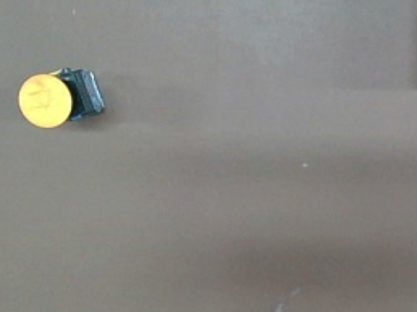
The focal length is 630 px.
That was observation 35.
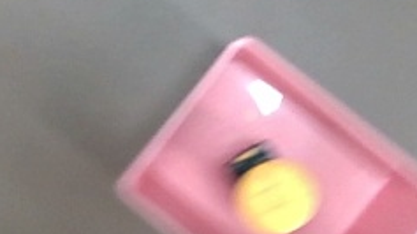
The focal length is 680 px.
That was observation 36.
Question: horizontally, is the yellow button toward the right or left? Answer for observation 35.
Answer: left

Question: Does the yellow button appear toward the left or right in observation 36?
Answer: right

